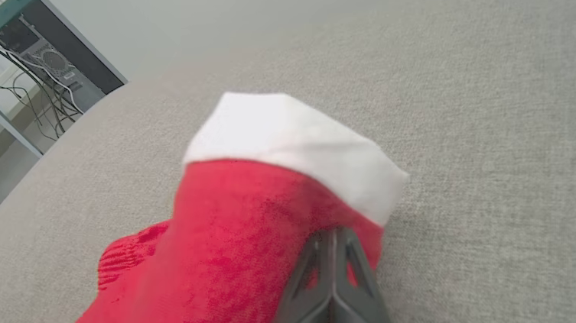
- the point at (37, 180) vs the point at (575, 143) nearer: point at (575, 143)
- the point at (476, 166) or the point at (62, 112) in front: point at (476, 166)
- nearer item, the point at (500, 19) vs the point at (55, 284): point at (500, 19)
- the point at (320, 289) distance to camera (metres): 0.08
